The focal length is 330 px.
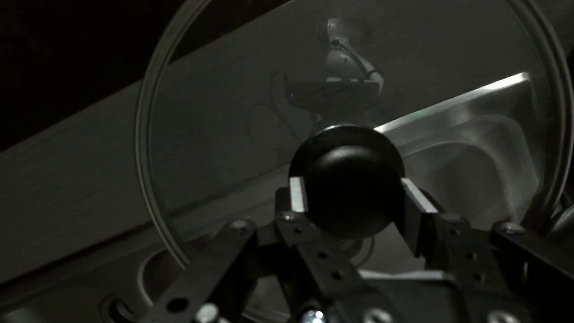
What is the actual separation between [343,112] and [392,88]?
43 millimetres

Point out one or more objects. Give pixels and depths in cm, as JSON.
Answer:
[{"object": "dark knob", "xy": [352, 202], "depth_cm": 15.8}]

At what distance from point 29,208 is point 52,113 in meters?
0.109

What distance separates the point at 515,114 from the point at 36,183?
0.431 m

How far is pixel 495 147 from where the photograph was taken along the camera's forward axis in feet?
0.891

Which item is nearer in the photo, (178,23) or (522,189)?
(178,23)

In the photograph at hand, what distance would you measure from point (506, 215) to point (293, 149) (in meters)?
0.199

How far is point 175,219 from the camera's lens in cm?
32.2

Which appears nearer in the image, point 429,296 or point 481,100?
point 429,296

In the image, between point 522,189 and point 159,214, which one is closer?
point 159,214

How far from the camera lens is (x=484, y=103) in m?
0.261

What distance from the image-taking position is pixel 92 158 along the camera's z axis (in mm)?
307

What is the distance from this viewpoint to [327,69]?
0.866ft

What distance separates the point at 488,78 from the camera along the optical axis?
258 millimetres

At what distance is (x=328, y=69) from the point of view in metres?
0.264

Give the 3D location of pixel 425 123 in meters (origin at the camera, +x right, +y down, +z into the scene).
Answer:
(0.114, -0.033, 0.272)

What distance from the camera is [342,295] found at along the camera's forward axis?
7.9 centimetres

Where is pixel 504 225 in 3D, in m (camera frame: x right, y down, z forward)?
(0.079, 0.023, 0.119)
